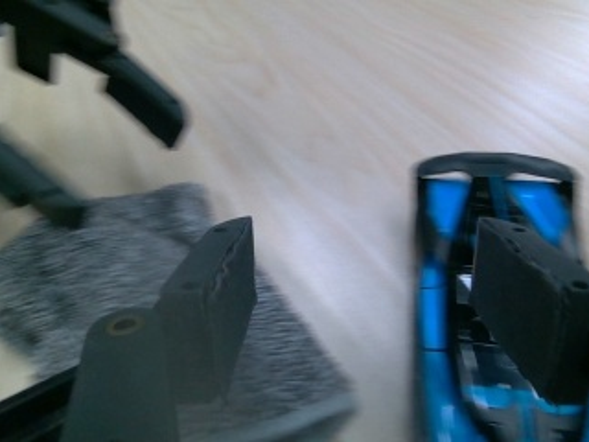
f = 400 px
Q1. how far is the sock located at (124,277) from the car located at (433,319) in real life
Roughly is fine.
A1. Best guess: 13 cm.

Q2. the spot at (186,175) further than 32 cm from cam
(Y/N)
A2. N

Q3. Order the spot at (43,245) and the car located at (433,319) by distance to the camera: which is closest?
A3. I'd say the car located at (433,319).

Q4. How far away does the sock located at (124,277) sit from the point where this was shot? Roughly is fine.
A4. That's 18 cm.

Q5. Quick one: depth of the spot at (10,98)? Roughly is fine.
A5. Approximately 33 cm.

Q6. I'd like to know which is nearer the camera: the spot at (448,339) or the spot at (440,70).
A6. The spot at (448,339) is closer.

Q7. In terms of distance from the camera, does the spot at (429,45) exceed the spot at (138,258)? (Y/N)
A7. Y

